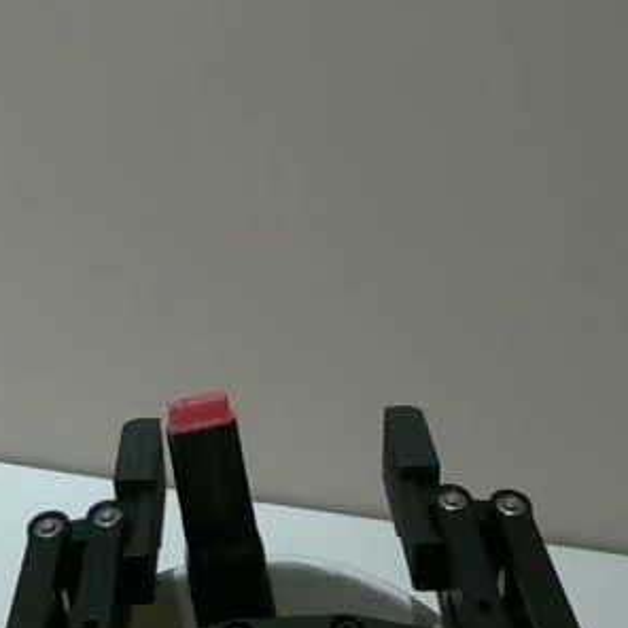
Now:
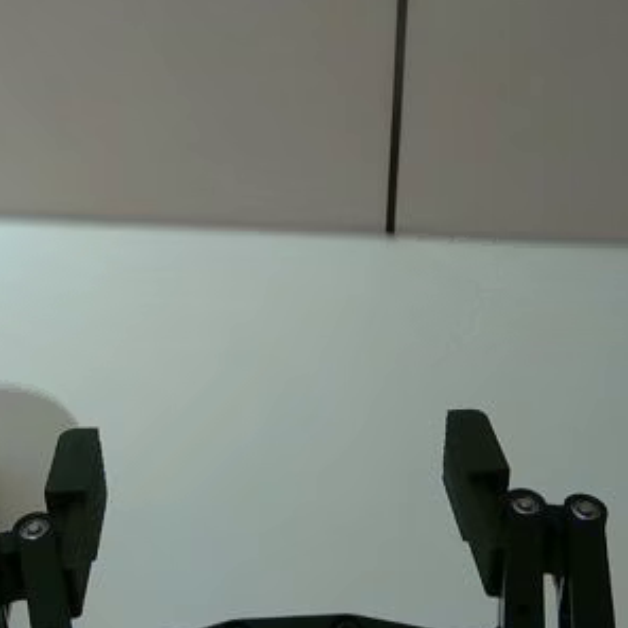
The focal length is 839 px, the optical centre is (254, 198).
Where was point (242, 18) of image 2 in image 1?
out of view
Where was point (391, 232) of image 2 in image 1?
out of view
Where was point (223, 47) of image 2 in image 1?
out of view
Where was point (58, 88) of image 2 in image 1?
[390, 354]
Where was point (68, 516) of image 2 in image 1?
on the gripper
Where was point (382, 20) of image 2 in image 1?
out of view
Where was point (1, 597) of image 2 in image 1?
on the gripper
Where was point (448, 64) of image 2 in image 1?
out of view
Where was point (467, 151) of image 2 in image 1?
out of view
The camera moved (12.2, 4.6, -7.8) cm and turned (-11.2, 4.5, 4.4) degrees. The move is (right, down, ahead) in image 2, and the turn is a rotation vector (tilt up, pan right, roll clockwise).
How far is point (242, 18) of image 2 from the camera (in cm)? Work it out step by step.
Same point in image 1: out of view, so can't triangulate
Depth by eye ≈ 36.8 cm
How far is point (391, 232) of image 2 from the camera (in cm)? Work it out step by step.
Same point in image 1: out of view, so can't triangulate
Depth by eye ≈ 42.2 cm
